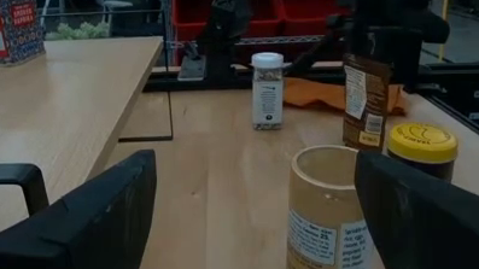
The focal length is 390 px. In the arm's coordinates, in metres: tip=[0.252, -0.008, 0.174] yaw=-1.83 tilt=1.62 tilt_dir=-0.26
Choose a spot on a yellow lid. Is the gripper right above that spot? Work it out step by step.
Yellow lid: pixel (421, 144)
Going straight down, the gripper lands: below the picture
Gap right in the picture ≈ 0.137 m
Gap up in the picture ≈ 0.170 m
Picture right, in the arm's axes = (cos(yaw), sin(yaw)) = (cos(-1.83), sin(-1.83)) = (-0.256, -0.967)
Picture up, in the arm's axes = (-sin(yaw), cos(yaw)) = (0.967, -0.256)
Move = gap right × picture right + gap up × picture up = 0.137 × (-0.256, -0.967) + 0.170 × (0.967, -0.256) = (0.129, -0.176) m
New position = tip + move = (0.252, -0.008) + (0.129, -0.176) = (0.381, -0.184) m
Distance to move = √(0.129² + (-0.176)²) = 0.218 m
Lined up (within 0.02 m)? 0.218 ≥ 0.02, so no
